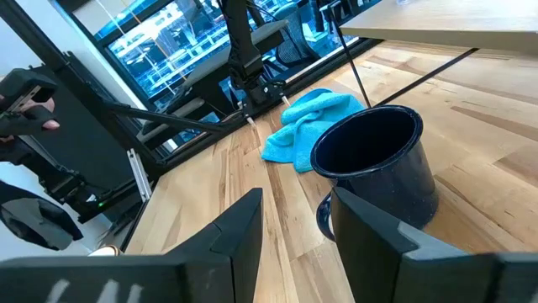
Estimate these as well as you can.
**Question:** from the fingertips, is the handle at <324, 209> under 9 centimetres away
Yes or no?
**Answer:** No.

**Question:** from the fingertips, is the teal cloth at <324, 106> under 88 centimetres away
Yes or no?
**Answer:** Yes.

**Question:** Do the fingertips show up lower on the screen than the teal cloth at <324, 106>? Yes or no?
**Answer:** Yes.

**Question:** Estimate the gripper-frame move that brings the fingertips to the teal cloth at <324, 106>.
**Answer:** Right: 8.0 centimetres / down: 4.2 centimetres / forward: 40.4 centimetres.

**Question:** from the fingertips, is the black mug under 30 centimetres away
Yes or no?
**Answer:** Yes.

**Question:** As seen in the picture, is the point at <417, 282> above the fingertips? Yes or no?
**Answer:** No.

